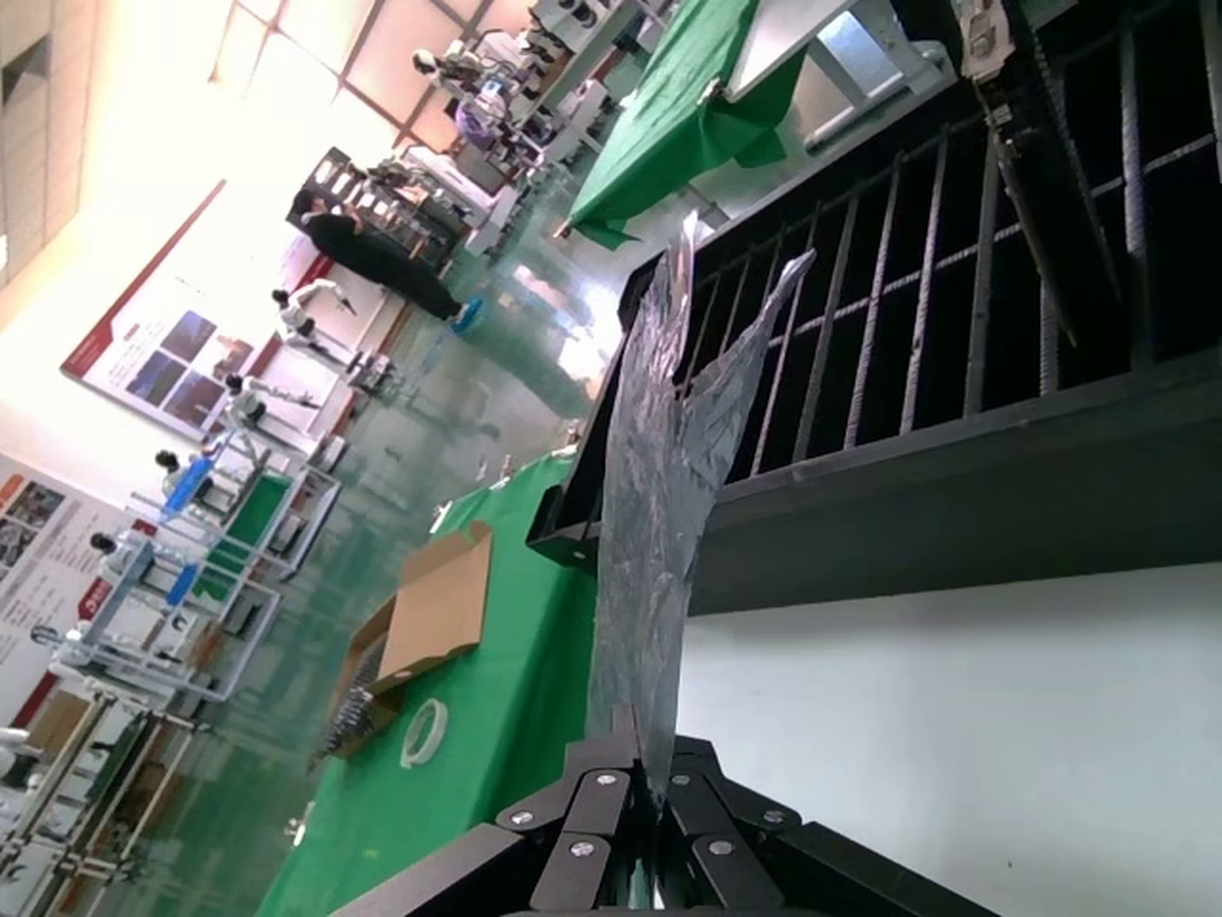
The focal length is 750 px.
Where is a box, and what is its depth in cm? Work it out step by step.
Location: (430, 621)
Endpoints: (334, 755), (491, 531)
Apparent size = sqrt((491 - 334)^2 + (755 - 531)^2) = 274 px
Actual size: about 44.0 cm
Distance = focal length * actual size / apparent size = 750 * 44.0 / 274 = 120.4 cm
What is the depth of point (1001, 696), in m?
0.44
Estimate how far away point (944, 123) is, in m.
0.51
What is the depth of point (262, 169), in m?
7.57
